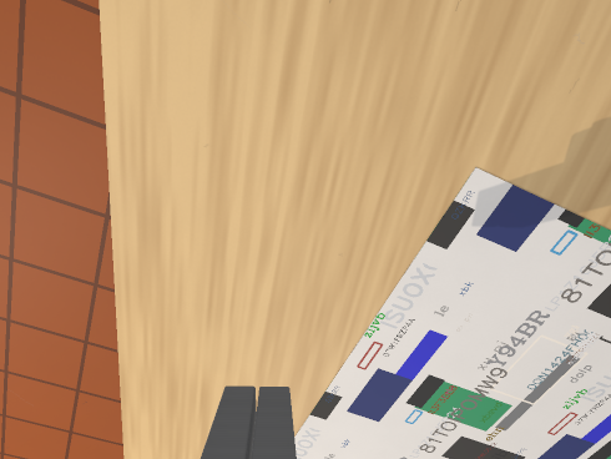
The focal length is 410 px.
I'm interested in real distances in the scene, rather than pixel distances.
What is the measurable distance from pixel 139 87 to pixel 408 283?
4.61 inches

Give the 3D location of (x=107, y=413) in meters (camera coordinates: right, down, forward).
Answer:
(-0.097, 0.091, 0.198)

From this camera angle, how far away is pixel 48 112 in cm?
13.3

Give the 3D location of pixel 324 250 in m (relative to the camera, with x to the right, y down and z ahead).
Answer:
(0.007, 0.008, 0.155)

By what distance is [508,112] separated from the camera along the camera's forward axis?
0.433 feet

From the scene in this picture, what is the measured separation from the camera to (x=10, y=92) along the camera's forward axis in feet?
0.429

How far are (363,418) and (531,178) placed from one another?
0.429 ft

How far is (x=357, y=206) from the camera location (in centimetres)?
14.7

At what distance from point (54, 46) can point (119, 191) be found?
0.047 metres

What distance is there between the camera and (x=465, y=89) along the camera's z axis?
12.9cm

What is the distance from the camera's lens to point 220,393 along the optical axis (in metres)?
0.190

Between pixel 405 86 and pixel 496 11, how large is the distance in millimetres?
30

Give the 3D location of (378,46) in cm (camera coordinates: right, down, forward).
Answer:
(2.1, -5.3, 12.4)

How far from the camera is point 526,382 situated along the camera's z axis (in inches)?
7.25

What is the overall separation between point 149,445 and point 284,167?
16.6 centimetres

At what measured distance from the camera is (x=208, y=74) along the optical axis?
0.127m

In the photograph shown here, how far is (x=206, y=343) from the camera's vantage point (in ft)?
0.578
